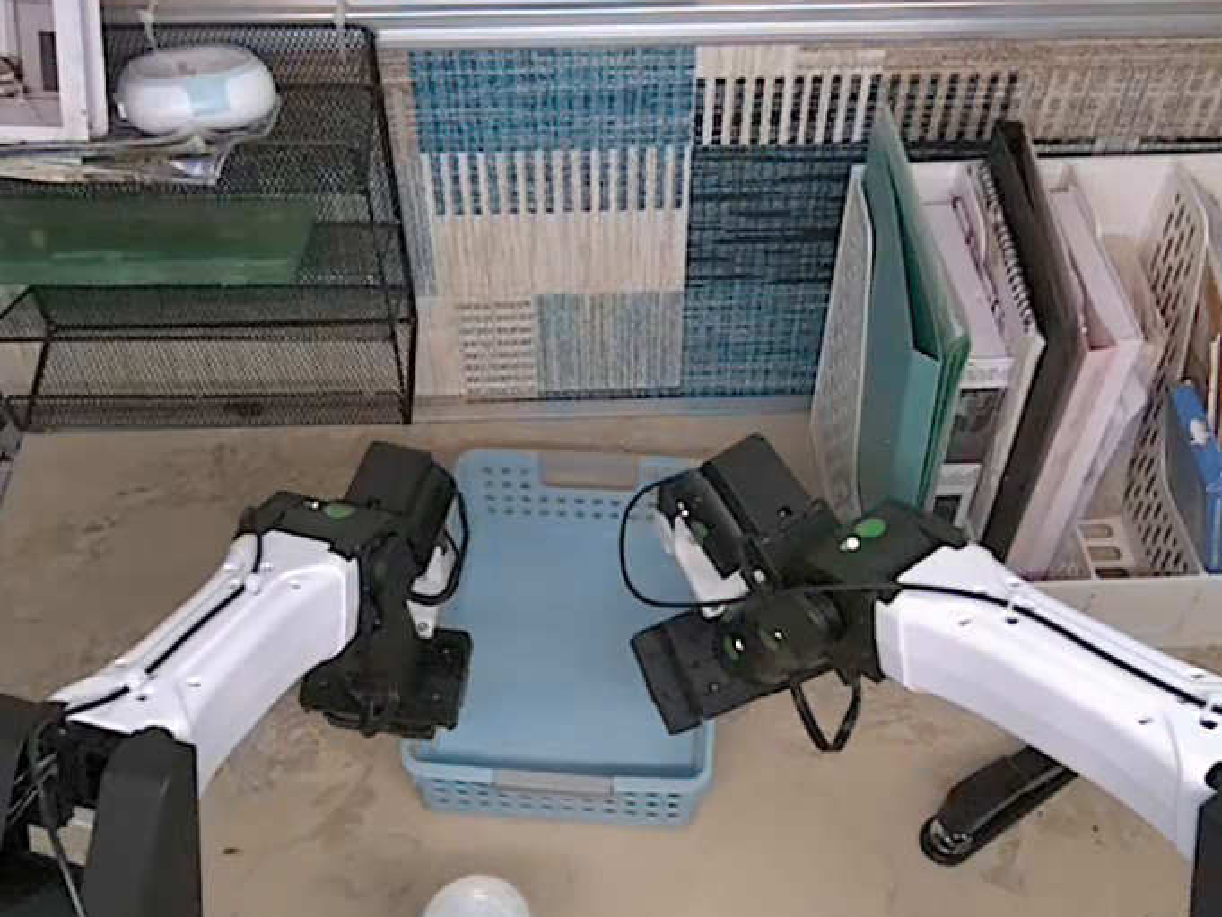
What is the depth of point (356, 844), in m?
0.972
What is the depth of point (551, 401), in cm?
126.1
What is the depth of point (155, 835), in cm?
54.8
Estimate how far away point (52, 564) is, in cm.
114.1
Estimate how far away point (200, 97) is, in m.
0.876
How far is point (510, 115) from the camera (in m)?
1.049
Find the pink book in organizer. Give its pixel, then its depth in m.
(1088, 474), 0.991 m
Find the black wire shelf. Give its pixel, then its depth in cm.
(214, 259), 95.7 cm
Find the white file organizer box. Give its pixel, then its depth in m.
(1104, 354), 0.838 m
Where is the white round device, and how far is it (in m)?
(173, 88), 0.878 m
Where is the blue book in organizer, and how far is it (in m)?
(1188, 408), 0.976 m
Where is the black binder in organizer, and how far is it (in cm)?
(1020, 171), 93.9 cm
